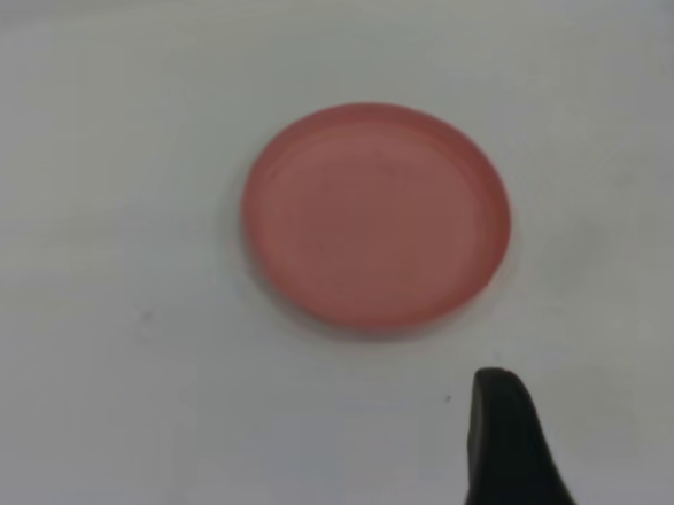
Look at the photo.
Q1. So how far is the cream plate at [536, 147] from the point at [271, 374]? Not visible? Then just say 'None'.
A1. None

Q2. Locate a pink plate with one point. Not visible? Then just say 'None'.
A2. [376, 215]

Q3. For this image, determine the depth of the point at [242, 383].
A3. About 0.467 m.

